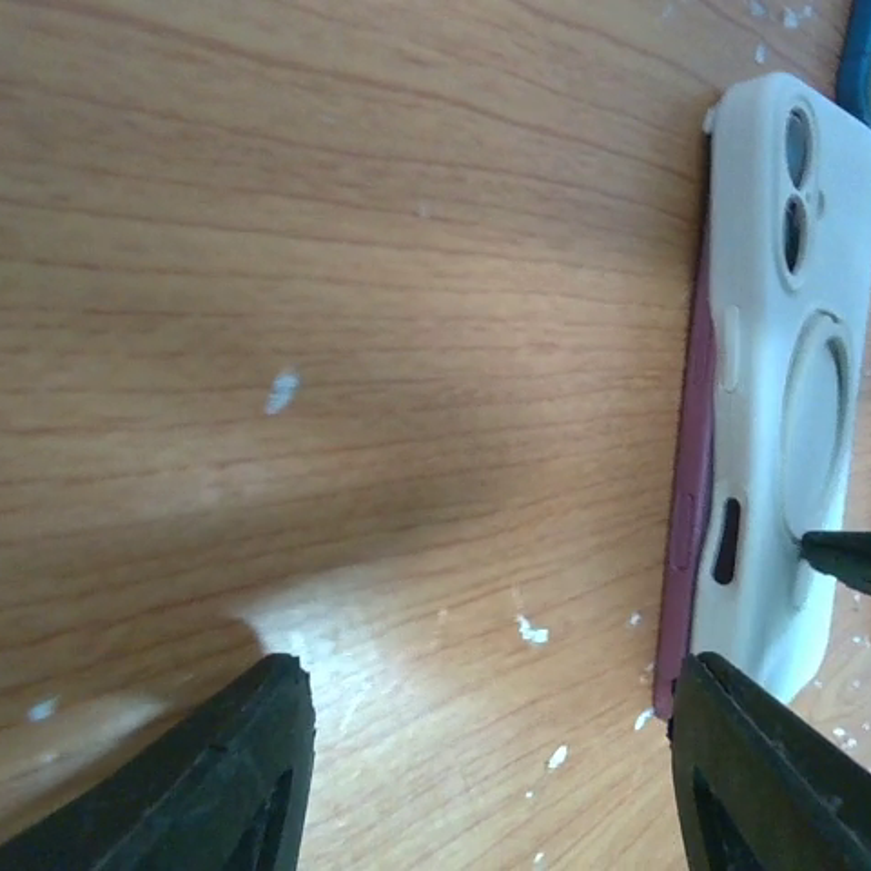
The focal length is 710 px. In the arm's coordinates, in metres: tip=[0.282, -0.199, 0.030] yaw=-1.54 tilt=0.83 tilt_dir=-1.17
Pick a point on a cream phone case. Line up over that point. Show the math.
Cream phone case: at (797, 167)
Spot straight below the gripper: (393, 646)
Error right in the picture ≈ 0.096 m
Error up in the picture ≈ 0.082 m
Picture right, in the arm's axes = (cos(yaw), sin(yaw)) = (cos(-1.54), sin(-1.54)) = (0.031, -1.000)
Picture up, in the arm's axes = (-sin(yaw), cos(yaw)) = (1.000, 0.031)
Move = error right · picture right + error up · picture up = 0.096 · (0.031, -1.000) + 0.082 · (1.000, 0.031) = (0.085, -0.093) m
New position = tip + move = (0.282, -0.199) + (0.085, -0.093) = (0.367, -0.292) m
Distance to move = √(0.085² + (-0.093)²) = 0.126 m
Lined up already (within 0.02 m)? 0.126 ≥ 0.02, so no
